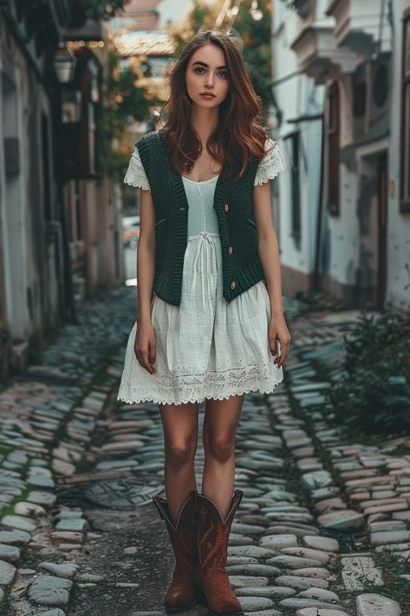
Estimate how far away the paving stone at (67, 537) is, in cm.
431.2
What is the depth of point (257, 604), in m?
3.43
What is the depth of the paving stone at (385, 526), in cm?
426.2
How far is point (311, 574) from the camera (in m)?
3.81
